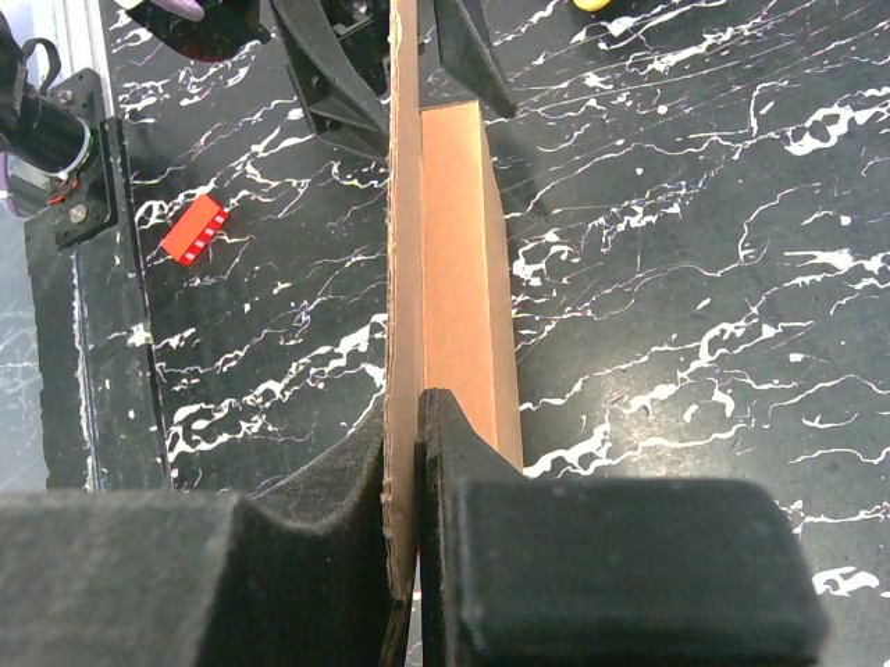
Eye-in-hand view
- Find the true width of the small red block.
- 0.033 meters
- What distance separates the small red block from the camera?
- 0.465 meters
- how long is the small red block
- 0.059 meters
